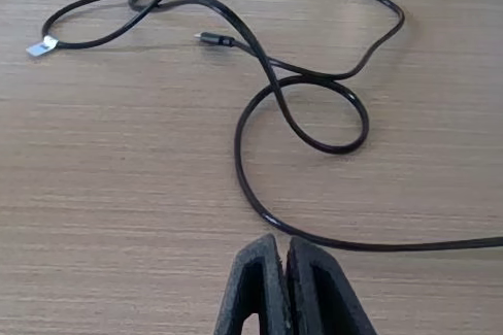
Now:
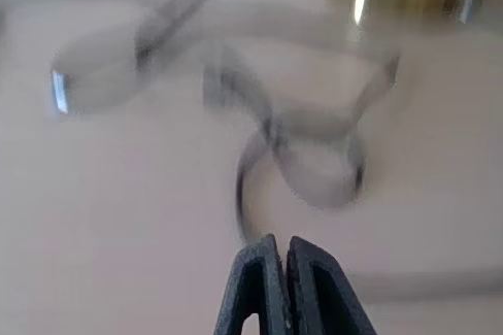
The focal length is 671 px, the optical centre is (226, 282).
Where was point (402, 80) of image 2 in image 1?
[407, 33]
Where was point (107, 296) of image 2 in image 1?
[97, 255]
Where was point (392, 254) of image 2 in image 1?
[396, 212]
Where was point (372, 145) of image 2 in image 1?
[377, 99]
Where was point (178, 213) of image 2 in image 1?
[172, 170]
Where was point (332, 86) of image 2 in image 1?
[334, 38]
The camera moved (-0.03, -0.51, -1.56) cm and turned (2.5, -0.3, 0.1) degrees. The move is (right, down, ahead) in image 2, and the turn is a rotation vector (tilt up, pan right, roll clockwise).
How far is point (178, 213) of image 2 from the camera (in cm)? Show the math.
Match in image 1: (172, 170)
Lens distortion: small
Corrected for the turn = (172, 170) rotated by (-2.5, 0.3, -0.1) degrees = (176, 200)
Parallax in y = 200 - 213 = -13 px
Pixels from centre = 200 - 282 = -82 px
Depth = (focal length · move down - pixels from centre · move ahead) / parallax = (671 · (-0.51) - (-82) · (-1.56)) / (-13) = (-342.21 - 127.92) / (-13) = -470.13 / (-13) = 36.2 cm
